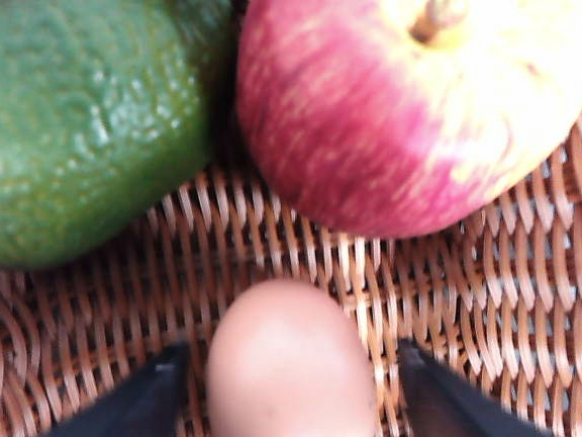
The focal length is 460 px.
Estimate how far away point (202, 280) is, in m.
0.141
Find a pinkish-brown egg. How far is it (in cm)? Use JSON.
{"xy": [293, 395], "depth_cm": 10.6}
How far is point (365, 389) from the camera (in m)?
0.113
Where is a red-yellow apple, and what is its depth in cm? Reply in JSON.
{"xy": [406, 112], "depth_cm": 7.5}
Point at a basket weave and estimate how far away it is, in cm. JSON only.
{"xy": [466, 283], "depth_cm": 14.7}
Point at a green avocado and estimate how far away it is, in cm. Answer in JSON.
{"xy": [71, 120], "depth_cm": 8.4}
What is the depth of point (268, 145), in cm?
9.2
